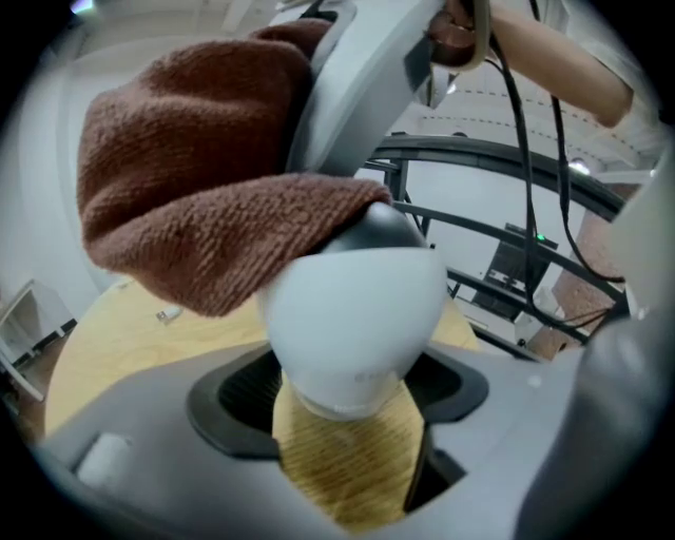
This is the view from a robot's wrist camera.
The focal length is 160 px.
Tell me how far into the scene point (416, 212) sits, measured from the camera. 18.4 in
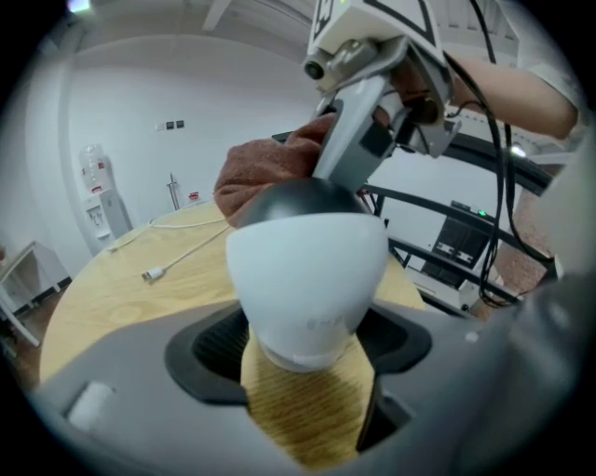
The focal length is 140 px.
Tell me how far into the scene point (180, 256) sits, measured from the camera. 6.8 in
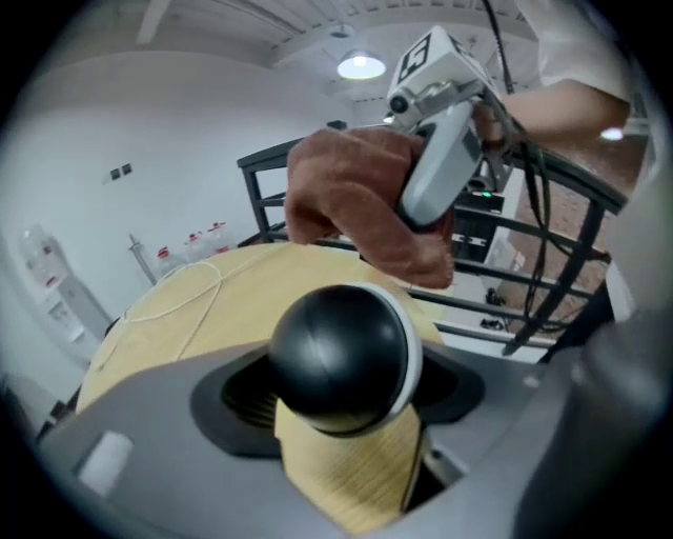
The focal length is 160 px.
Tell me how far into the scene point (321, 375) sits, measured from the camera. 2.7 in
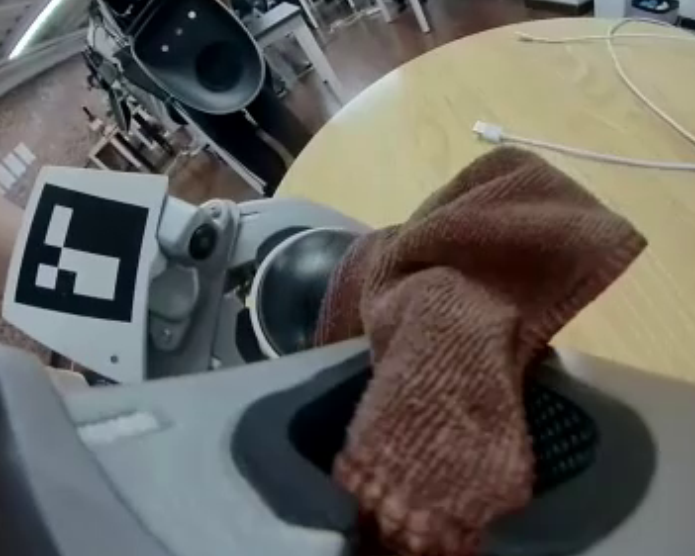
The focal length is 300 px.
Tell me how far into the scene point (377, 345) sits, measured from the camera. 3.2 in
